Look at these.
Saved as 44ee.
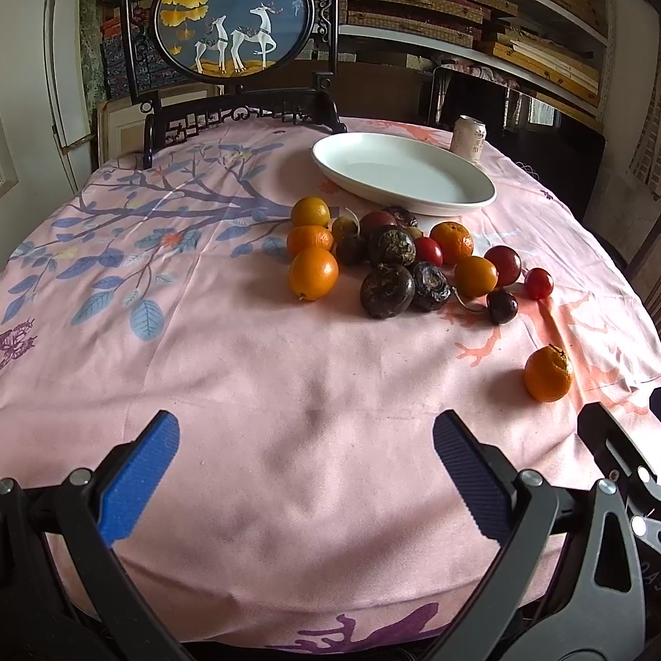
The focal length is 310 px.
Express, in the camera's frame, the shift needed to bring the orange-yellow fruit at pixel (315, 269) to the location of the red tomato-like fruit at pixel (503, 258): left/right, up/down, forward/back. right 174 millimetres; up 21 millimetres; forward 19 millimetres
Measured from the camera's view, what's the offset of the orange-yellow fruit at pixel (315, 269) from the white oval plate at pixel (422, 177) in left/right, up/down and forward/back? left 164 millimetres; down 174 millimetres; back 180 millimetres
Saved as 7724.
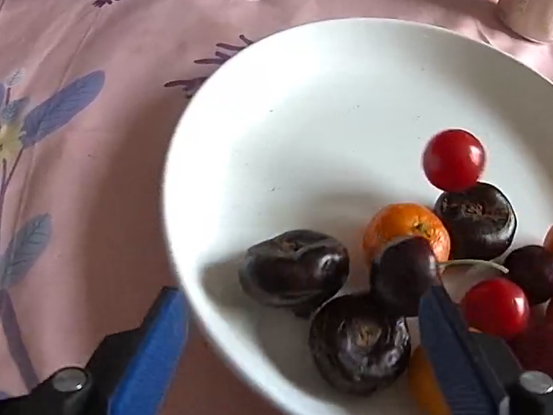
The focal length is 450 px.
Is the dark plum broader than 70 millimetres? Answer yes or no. no
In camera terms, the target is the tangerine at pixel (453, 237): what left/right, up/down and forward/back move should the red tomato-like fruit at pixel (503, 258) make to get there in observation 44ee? left 47 millimetres; up 18 millimetres; forward 15 millimetres
